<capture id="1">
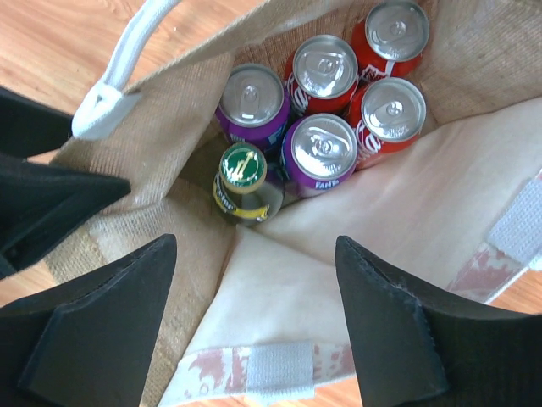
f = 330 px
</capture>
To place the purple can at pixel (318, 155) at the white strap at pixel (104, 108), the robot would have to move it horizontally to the left in the image.
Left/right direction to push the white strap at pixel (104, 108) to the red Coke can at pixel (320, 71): right.
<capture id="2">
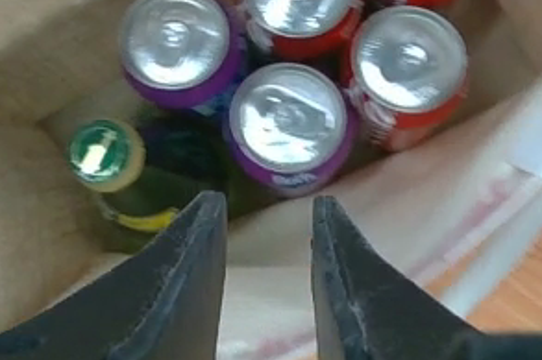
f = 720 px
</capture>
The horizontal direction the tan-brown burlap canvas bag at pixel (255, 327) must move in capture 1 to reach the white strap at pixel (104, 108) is left.
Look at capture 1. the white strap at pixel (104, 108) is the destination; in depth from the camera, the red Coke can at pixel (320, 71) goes closer
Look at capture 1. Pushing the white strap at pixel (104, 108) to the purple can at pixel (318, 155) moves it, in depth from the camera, farther
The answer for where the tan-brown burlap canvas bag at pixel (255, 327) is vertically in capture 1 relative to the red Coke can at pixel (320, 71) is down.
